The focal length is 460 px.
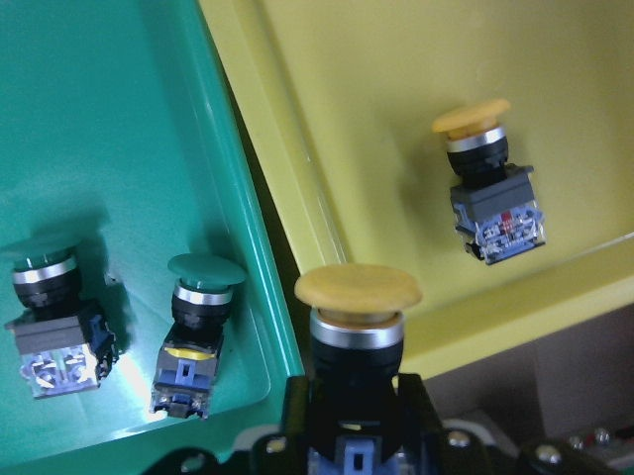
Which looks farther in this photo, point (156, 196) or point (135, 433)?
point (135, 433)

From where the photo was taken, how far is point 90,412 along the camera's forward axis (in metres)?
0.261

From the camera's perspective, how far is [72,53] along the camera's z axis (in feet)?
0.751

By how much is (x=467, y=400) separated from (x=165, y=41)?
26.3 cm

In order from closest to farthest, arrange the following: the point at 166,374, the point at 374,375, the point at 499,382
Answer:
the point at 374,375, the point at 166,374, the point at 499,382

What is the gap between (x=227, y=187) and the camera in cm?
23.0

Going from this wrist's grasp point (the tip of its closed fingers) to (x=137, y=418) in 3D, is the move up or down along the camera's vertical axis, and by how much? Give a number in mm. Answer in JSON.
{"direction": "down", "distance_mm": 46}

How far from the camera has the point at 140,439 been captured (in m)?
0.262

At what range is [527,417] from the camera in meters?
0.285

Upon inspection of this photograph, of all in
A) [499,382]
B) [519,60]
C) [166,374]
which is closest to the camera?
[166,374]

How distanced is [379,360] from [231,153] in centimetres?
12.8

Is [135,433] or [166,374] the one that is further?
[135,433]

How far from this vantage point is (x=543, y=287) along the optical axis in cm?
25.6

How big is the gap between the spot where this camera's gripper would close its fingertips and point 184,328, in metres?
0.103

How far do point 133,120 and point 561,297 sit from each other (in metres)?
0.243

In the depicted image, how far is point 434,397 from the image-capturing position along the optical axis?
277mm

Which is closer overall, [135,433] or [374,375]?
[374,375]

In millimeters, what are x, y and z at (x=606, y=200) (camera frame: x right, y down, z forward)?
(166, -22, 265)

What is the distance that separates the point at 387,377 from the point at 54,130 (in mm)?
206

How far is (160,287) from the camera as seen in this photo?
25.2 centimetres

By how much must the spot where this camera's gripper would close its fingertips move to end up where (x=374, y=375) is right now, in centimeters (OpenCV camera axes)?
(0.5, -1.7, -2.5)

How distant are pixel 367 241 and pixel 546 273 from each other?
0.346 ft

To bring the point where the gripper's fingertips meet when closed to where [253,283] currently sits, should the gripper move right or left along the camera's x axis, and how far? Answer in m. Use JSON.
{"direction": "left", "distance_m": 0.046}

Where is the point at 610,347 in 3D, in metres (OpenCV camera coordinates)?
(0.179, 0.068, 0.281)

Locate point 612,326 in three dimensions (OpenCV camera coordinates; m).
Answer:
(0.178, 0.054, 0.279)

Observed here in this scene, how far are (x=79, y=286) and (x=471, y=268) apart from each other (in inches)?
8.27

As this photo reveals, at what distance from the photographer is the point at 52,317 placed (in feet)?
0.726
